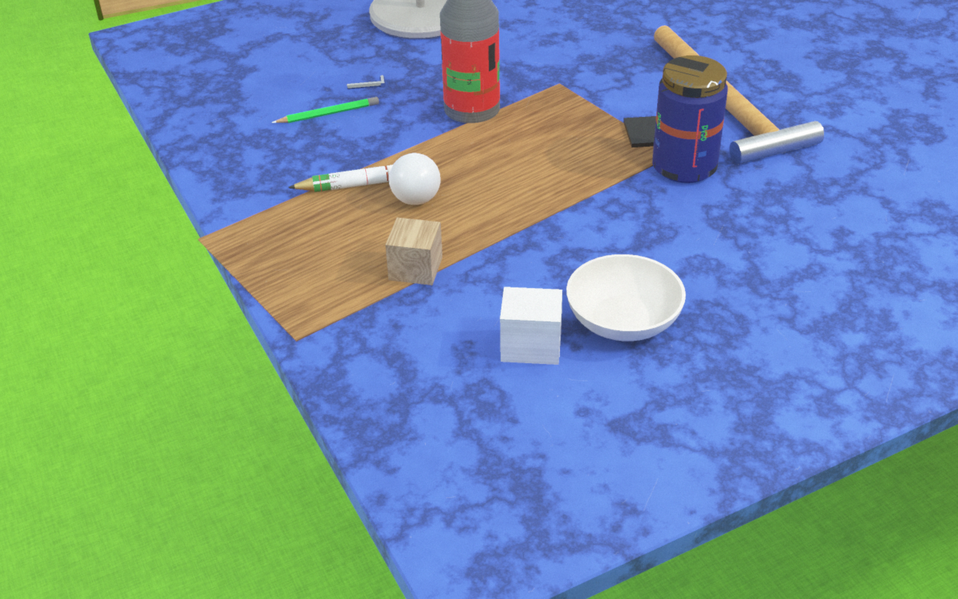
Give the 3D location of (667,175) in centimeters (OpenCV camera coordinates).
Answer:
(21.3, -13.9, 134.8)

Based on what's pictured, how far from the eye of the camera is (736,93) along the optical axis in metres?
1.450

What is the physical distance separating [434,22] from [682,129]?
1.517ft

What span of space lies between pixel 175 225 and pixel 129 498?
27.46 inches

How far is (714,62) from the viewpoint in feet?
4.280

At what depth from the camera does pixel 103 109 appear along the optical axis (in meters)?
2.711

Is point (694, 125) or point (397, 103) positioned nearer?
point (694, 125)

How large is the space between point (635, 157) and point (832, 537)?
28.32 inches

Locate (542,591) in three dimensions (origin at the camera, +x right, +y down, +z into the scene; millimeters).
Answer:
(50, 230, 942)

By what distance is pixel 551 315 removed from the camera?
110.7 centimetres

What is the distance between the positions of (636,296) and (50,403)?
1.205 metres

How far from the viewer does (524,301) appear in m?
1.123

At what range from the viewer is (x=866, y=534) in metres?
1.766

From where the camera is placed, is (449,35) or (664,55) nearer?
(449,35)

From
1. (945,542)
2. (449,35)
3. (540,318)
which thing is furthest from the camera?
(945,542)

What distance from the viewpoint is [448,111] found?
1463 millimetres

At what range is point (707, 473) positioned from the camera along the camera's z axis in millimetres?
1030
